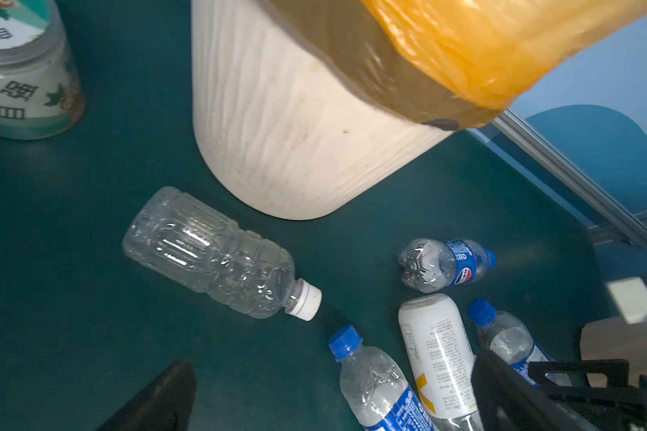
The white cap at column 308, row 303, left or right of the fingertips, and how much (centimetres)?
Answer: Left 1.8 centimetres
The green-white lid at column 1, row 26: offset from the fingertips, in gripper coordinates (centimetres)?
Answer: Left 20.1 centimetres, then up 10.3 centimetres, then forward 13.6 centimetres
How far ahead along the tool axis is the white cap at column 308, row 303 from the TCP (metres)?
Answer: 0.118 metres
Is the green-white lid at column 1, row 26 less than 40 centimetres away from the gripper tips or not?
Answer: Yes
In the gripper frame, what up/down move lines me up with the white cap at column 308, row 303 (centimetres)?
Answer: Down 9.6 centimetres
